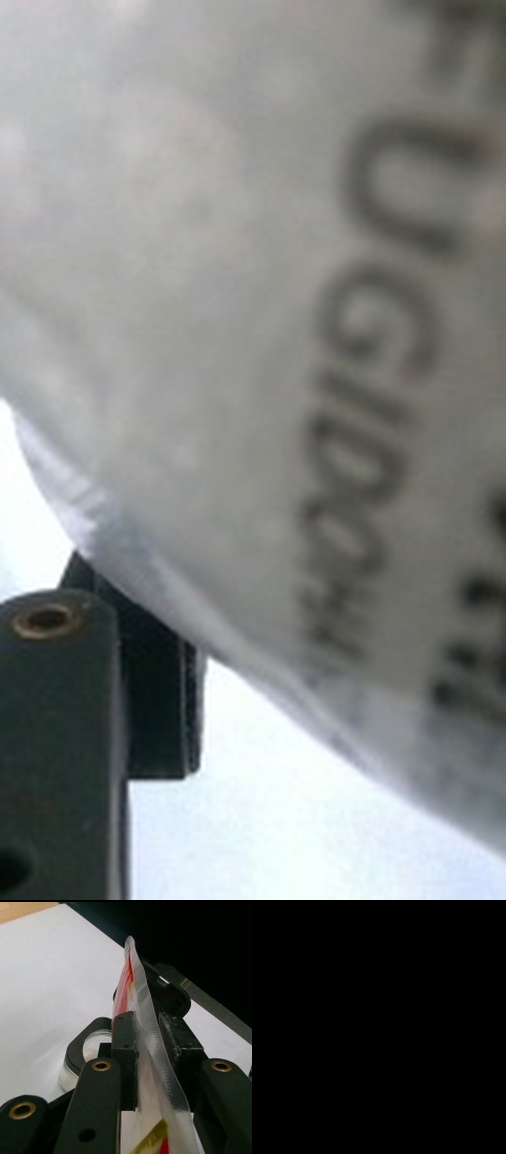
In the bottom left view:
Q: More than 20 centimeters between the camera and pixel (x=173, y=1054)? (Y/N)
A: N
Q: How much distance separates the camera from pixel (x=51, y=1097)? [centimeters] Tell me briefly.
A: From the lens, pixel (x=51, y=1097) is about 27.1 centimeters away.
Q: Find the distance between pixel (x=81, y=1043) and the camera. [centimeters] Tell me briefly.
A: Measured from the camera, pixel (x=81, y=1043) is 23.4 centimeters away.
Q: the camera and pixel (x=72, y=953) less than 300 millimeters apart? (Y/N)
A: N
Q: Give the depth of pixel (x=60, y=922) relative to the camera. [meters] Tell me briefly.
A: Relative to the camera, pixel (x=60, y=922) sits at a depth of 0.447 meters.
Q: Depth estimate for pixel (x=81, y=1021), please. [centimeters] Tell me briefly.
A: In this image, the depth of pixel (x=81, y=1021) is roughly 34.3 centimeters.
